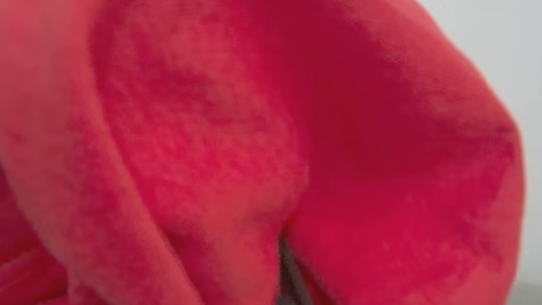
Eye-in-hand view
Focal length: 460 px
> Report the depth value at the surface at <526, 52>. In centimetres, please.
around 49.8 cm
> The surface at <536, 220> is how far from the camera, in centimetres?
around 53.6 cm
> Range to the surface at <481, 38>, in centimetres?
around 51.1 cm
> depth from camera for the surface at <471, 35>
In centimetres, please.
around 51.3 cm
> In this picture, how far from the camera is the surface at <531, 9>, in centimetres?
around 48.7 cm
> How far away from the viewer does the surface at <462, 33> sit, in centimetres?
around 51.6 cm
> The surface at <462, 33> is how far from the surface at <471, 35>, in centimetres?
around 0.9 cm
